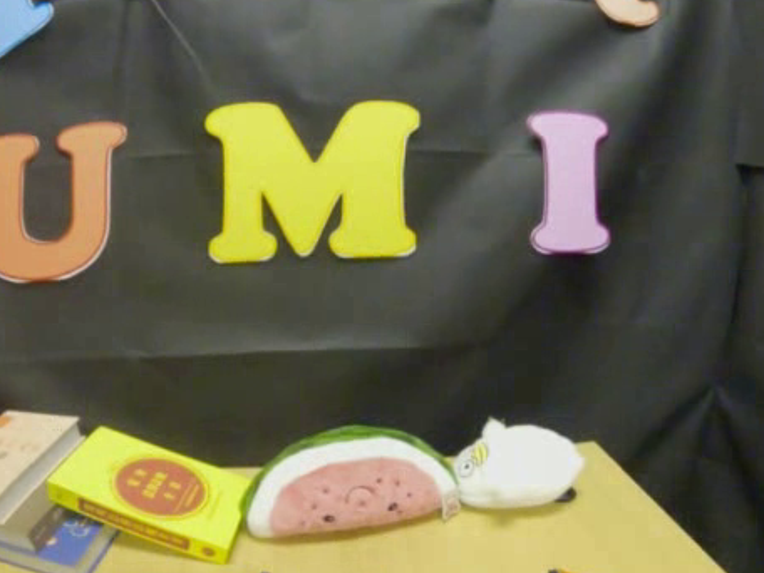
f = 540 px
### From the camera's viewpoint, would 'go right of the watermelon-slice plush at (352, 485)' be a good hint for finding the small white plush at (518, 464)?
yes

### If I'm facing the camera, should I look to my right or left of the small white plush at (518, 464) to find the yellow book?
right

### If you numbered the watermelon-slice plush at (352, 485) and the yellow book from left to right, which would get number 1: the watermelon-slice plush at (352, 485) or the yellow book?
the yellow book

